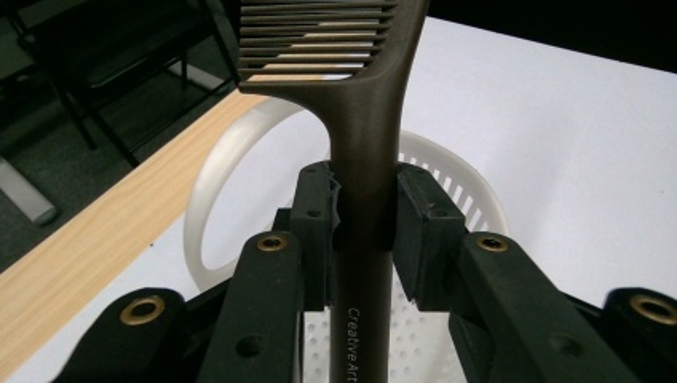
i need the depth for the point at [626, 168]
roughly 26.9 centimetres
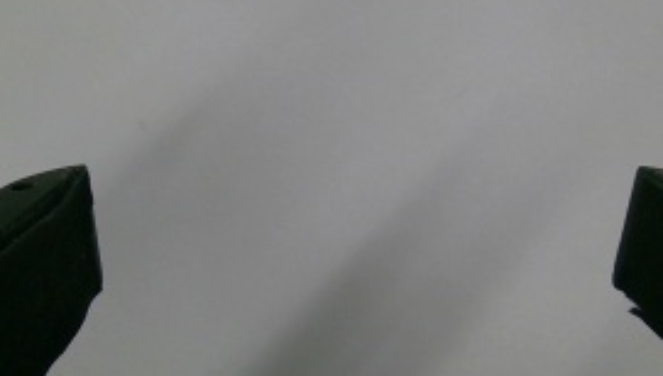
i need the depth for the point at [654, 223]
roughly 8.4 centimetres
